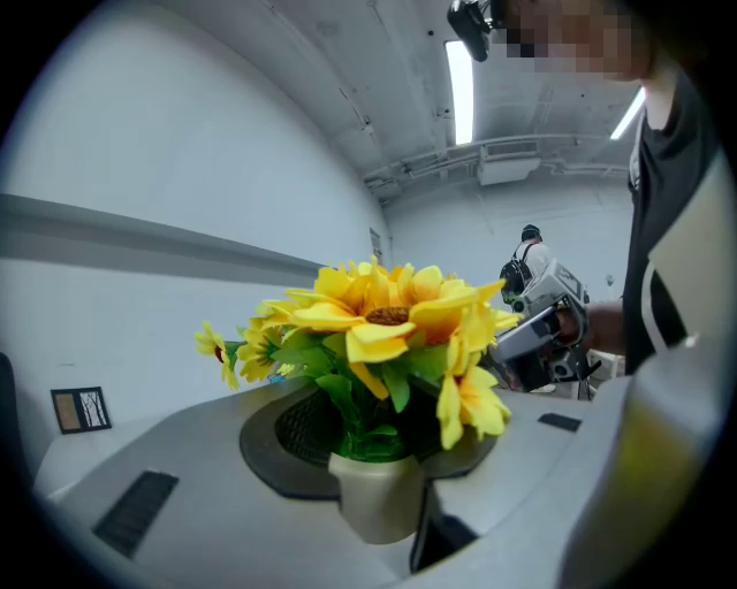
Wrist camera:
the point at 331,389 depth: 8.1 cm
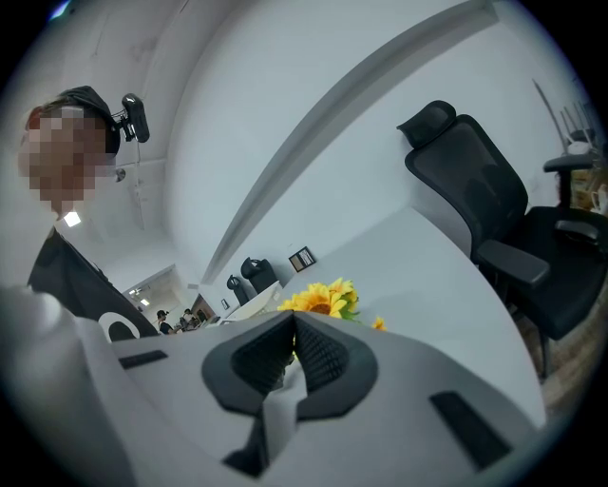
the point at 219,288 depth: 228.4 cm
